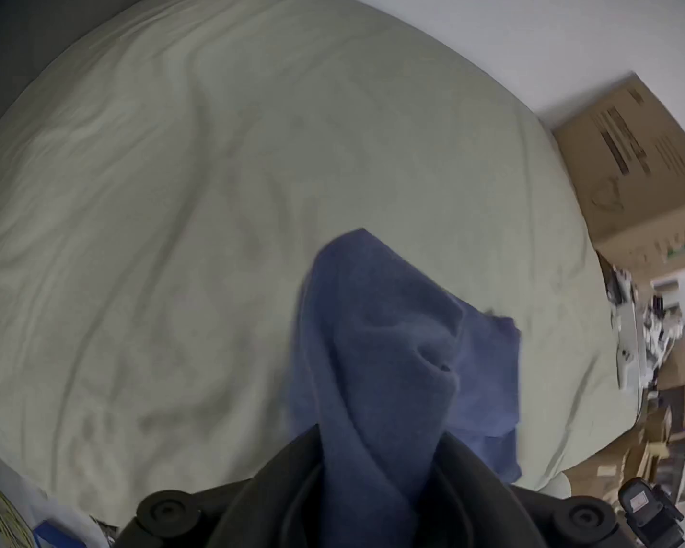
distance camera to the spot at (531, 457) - 27.6 cm.
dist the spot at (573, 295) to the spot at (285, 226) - 58.4 cm.
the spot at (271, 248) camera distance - 25.6 cm.
